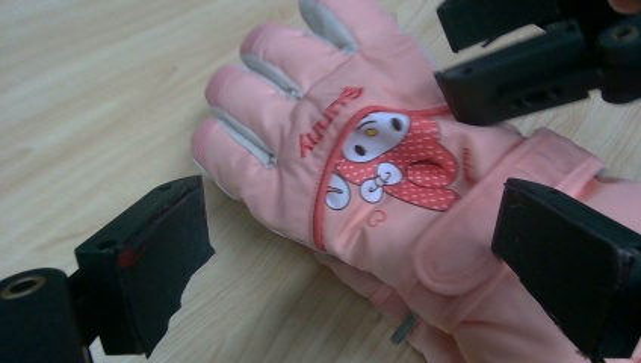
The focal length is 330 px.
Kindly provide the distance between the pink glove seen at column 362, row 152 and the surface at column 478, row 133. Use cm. That's roughly 4.0 cm.
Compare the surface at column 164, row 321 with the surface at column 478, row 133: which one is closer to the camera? The surface at column 164, row 321 is closer to the camera.
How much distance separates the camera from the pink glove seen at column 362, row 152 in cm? The depth is 12.0 cm.
